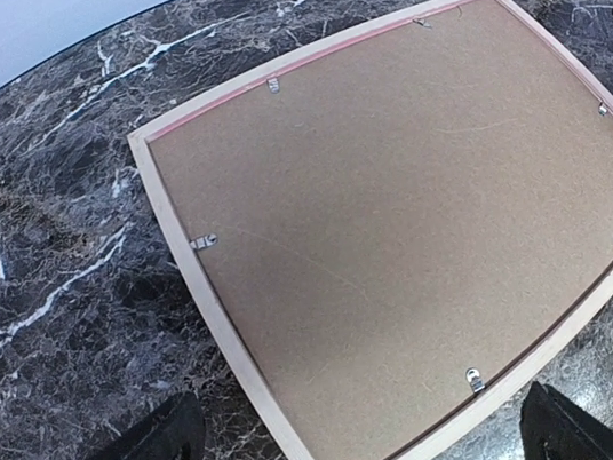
side offset from the jaws to the small metal clip at <202, 242>: Left 11.7 cm.
lens-to-small metal clip at <202, 242> distance: 27.8 cm.
